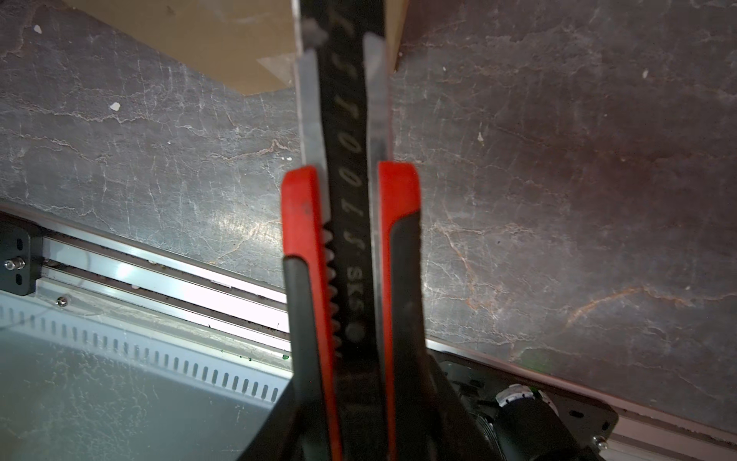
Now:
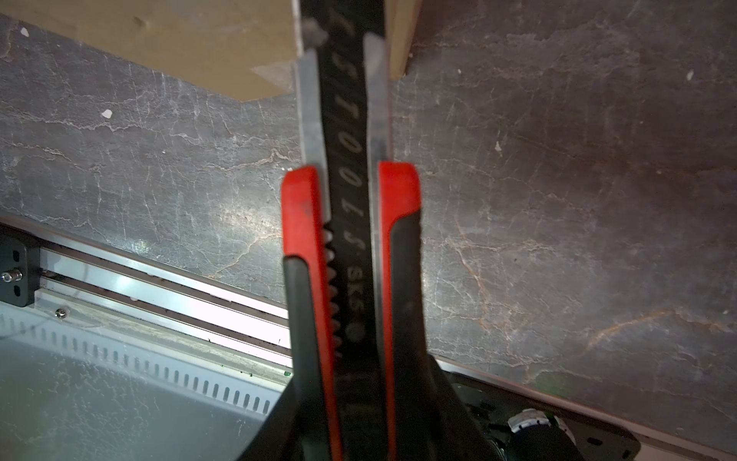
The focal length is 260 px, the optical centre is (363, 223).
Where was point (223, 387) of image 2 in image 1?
[222, 373]
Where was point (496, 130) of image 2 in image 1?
[478, 122]
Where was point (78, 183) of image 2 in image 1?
[84, 173]
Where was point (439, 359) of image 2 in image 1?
[430, 339]
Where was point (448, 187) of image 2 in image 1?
[436, 175]
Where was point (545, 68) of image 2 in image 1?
[520, 67]
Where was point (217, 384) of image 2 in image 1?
[216, 370]
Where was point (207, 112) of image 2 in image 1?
[211, 105]
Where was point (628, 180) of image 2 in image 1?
[596, 167]
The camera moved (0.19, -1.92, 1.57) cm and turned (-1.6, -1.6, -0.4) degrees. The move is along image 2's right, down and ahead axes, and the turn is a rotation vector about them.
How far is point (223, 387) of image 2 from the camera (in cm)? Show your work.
In image 1: (222, 373)
Lens distortion: small, but non-square pixels can throw off triangulation
Depth ≈ 27.2 cm
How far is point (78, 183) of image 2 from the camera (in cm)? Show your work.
In image 1: (84, 173)
Lens distortion: small
Without the rotation = (84, 173) rotated by (1.6, 1.6, 0.4) degrees = (98, 165)
Disparity in x = 98 - 78 = 20 px
Pixels from centre = 98 - 363 = -265 px
Depth = (focal length * move right - pixels from centre * move ahead) / disparity = (260 * 0.19 - (-265) * 1.57) / 20 = (49.4 - (-416.05)) / 20 = 465.45 / 20 = 23.3 cm
